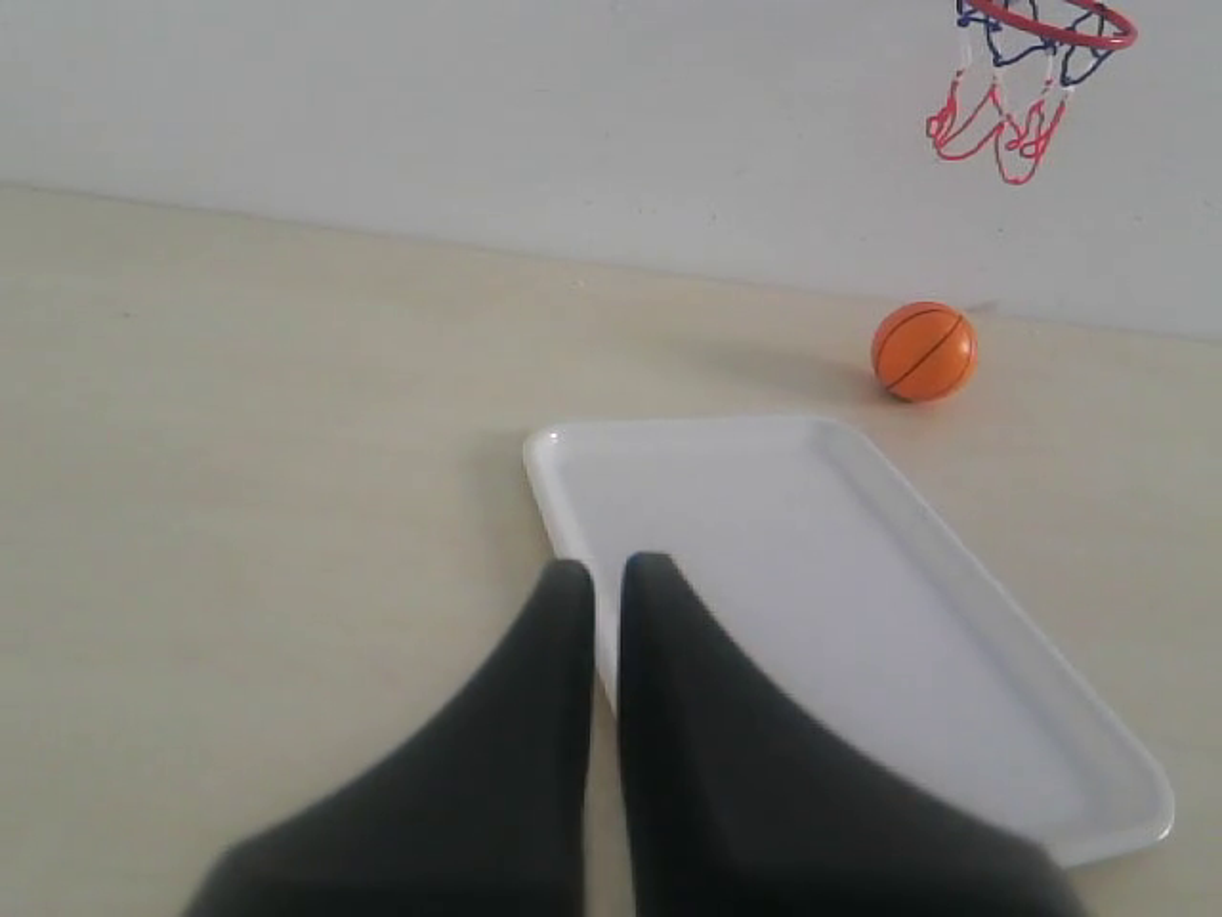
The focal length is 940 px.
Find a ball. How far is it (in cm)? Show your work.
Pixel: (923, 354)
Edge pixels: (925, 302), (925, 400)
Span in pixels = 400 - 302 = 98 px
Actual span ≈ 5.7 cm
Distance from the camera = focal length × actual span / span in pixels = 940 × 5.7 / 98 = 54.7 cm
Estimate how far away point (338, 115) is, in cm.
61.2
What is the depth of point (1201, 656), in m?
0.41
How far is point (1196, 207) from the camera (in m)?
0.65
